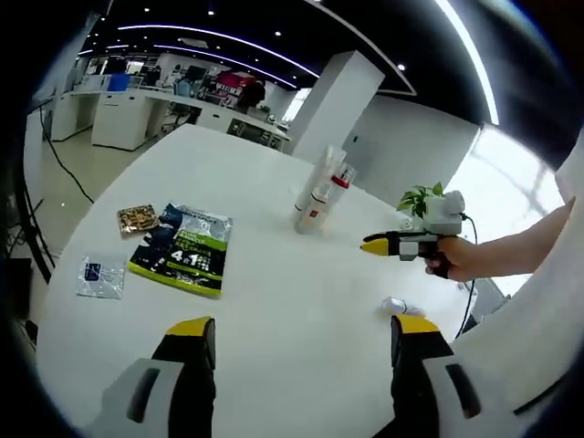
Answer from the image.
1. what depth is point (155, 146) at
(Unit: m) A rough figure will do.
Estimated at 0.39 m.
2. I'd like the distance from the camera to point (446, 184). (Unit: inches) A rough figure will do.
I'd estimate 78 in.
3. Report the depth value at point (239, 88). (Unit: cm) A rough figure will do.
The depth is 352 cm.
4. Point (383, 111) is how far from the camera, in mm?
Roughly 2865 mm.
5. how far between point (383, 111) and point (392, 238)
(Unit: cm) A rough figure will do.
Looks like 369 cm.
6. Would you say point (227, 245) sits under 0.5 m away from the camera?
Yes
